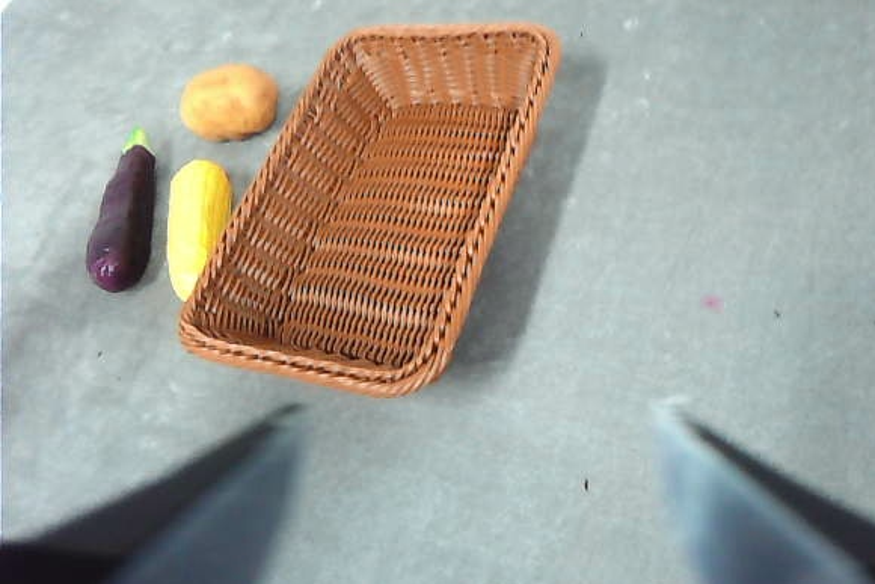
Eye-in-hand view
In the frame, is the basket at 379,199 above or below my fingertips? above
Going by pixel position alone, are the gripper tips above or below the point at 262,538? above
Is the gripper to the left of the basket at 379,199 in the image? no
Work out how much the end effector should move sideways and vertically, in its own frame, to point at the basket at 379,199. left: 86 millimetres and down: 51 millimetres
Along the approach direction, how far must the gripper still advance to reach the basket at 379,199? 385 millimetres
